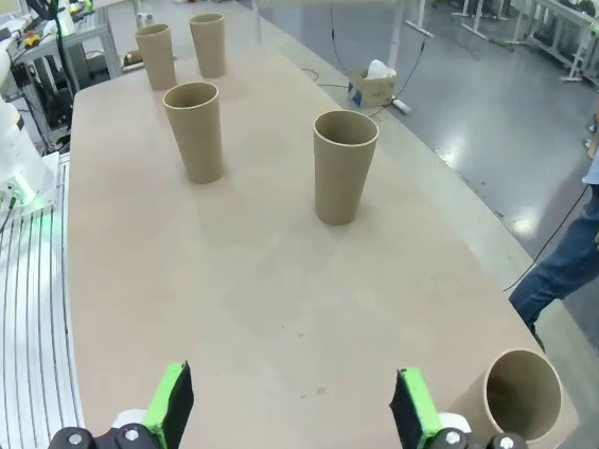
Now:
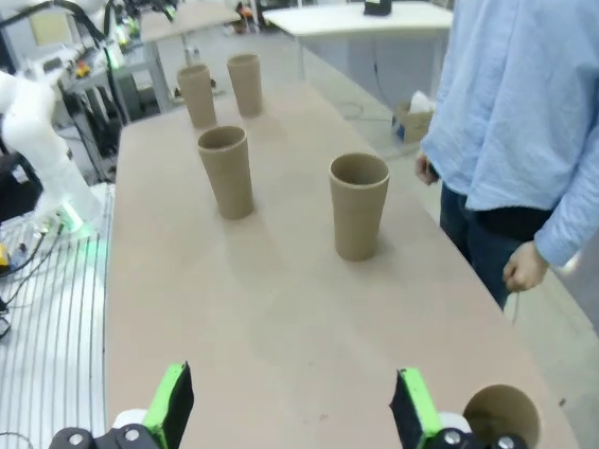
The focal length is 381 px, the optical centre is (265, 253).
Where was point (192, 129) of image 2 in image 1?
[151, 92]
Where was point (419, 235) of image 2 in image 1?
[400, 198]
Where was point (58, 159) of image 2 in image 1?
[8, 128]
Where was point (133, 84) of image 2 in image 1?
[82, 53]
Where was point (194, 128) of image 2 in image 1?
[153, 91]
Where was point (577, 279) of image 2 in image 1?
[538, 245]
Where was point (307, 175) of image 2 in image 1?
[278, 136]
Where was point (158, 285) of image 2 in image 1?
[124, 257]
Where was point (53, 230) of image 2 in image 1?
[5, 204]
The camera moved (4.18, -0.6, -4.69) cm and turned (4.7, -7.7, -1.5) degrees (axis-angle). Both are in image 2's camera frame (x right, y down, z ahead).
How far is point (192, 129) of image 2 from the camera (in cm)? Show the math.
In image 1: (151, 92)
Lens distortion: too large to triangulate
Depth ≈ 100.7 cm
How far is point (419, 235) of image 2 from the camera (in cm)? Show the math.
In image 1: (400, 198)
Lens distortion: too large to triangulate
Depth ≈ 63.4 cm
